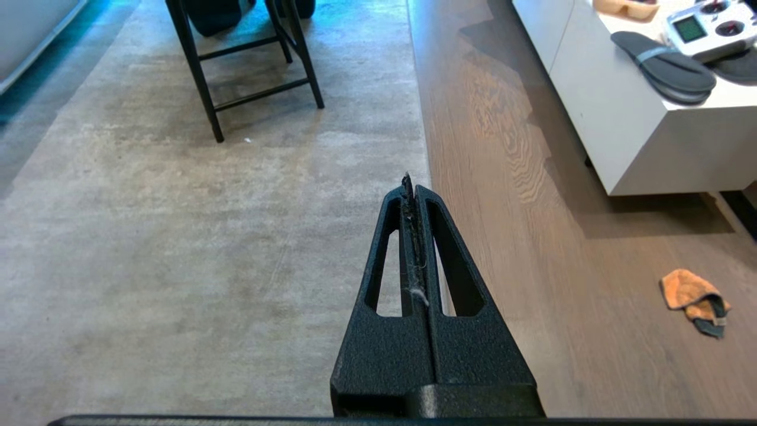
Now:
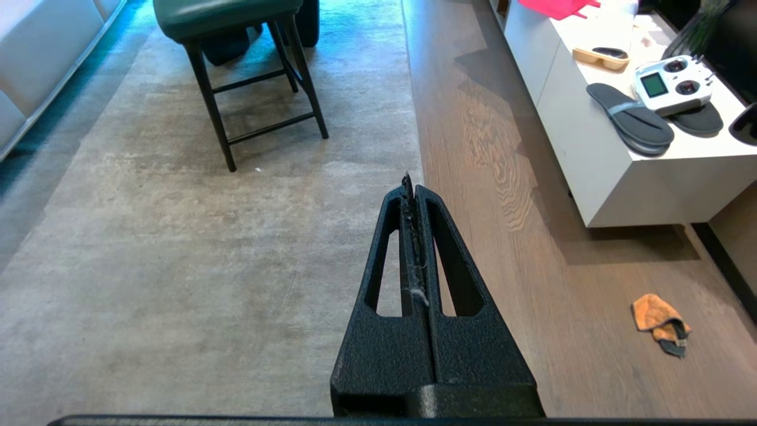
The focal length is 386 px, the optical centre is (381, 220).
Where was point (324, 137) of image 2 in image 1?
[319, 107]
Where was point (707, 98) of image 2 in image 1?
[752, 40]
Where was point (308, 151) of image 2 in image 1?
[302, 121]
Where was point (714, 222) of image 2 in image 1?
[749, 191]
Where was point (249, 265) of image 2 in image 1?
[235, 239]
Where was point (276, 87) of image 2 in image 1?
[269, 58]
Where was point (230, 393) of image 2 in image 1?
[210, 377]
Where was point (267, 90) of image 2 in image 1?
[259, 60]
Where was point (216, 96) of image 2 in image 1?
[203, 64]
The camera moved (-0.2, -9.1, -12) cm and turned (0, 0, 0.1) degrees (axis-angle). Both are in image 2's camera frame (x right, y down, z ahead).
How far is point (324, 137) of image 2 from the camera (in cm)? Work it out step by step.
Same point in image 1: (319, 107)
Lens distortion: small
With the camera's turn undone = (319, 107) rotated by (0, 0, -0.1) degrees = (319, 107)
Shift in y = 107 − 137 = -30 px
Pixels from centre = 107 − 220 = -113 px
Depth = (focal length × move down − pixels from centre × move ahead) ÷ shift = (386 × (-9.1) − (-113) × (-12)) ÷ (-30) = (-3512.6 − 1356) ÷ (-30) = -4868.6 ÷ (-30) = 162.3 cm
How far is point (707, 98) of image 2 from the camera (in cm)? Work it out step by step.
Same point in image 1: (752, 40)
Lens distortion: small
With the camera's turn undone = (752, 40) rotated by (0, 0, -0.1) degrees = (752, 39)
Shift in y = 39 − 98 = -59 px
Pixels from centre = 39 − 220 = -181 px
Depth = (focal length × move down − pixels from centre × move ahead) ÷ shift = (386 × (-9.1) − (-181) × (-12)) ÷ (-59) = (-3512.6 − 2172) ÷ (-59) = -5684.6 ÷ (-59) = 96.3 cm
